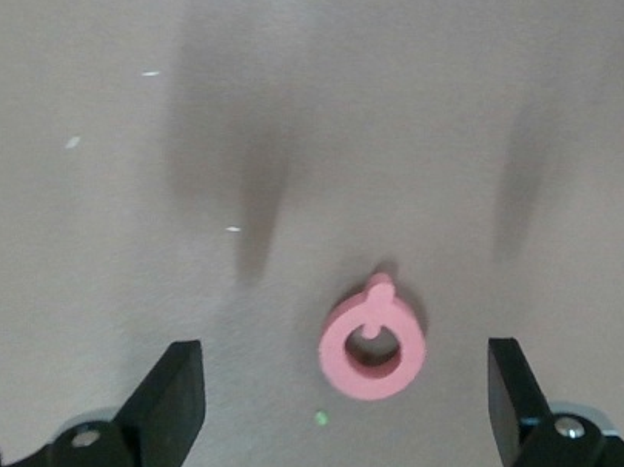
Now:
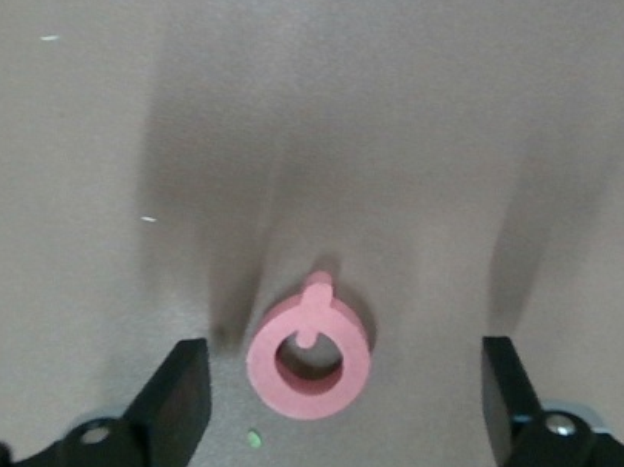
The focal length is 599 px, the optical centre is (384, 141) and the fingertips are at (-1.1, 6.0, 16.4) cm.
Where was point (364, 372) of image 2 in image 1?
[419, 358]
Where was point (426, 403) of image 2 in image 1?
[469, 385]
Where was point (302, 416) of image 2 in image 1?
[365, 398]
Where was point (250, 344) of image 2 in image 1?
[322, 335]
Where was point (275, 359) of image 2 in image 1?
[343, 349]
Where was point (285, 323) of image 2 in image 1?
[352, 318]
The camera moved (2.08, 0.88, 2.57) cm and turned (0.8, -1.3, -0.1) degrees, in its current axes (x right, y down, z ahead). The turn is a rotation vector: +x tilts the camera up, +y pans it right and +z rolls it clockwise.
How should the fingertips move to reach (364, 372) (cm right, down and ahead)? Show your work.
In image 1: (419, 358)
Lens distortion: small
Corrected for the turn = (419, 358) rotated by (-0.8, 1.3, 0.1) degrees = (432, 368)
Shift in x = 432 - 364 = 68 px
Pixels from centre = 432 - 384 = 48 px
Depth = (focal length * move right - pixels from centre * move ahead) / shift = (599 * 2.08 - 48 * 2.57) / 68 = (1245.92 - 123.36) / 68 = 1122.56 / 68 = 16.5 cm
Right of the camera = (x - centre x) * depth / focal length = (364 - 384) * 16.5 / 599 = -0.6 cm
Down from the camera = (y - centre y) * depth / focal length = (372 - 141) * 16.5 / 599 = 6.4 cm
Offset = (right, down, depth) - fingertips = (-0.6, 6.4, 16.5) - (-1.1, 6.0, 16.4) = (0.5, 0.4, 0.1) cm
Is that point where the fingertips would close? yes
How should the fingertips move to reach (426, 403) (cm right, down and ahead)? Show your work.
In image 1: (469, 385)
Lens distortion: small
Corrected for the turn = (469, 385) rotated by (-0.8, 1.3, 0.1) degrees = (483, 396)
Shift in x = 483 - 426 = 57 px
Pixels from centre = 483 - 384 = 99 px
Depth = (focal length * move right - pixels from centre * move ahead) / shift = (599 * 2.08 - 99 * 2.57) / 57 = (1245.92 - 254.43) / 57 = 991.49 / 57 = 17.4 cm
Right of the camera = (x - centre x) * depth / focal length = (426 - 384) * 17.4 / 599 = 1.2 cm
Down from the camera = (y - centre y) * depth / focal length = (403 - 141) * 17.4 / 599 = 7.6 cm
Offset = (right, down, depth) - fingertips = (1.2, 7.6, 17.4) - (-1.1, 6.0, 16.4) = (2.3, 1.6, 1.0) cm
Is that point where the fingertips would close? no
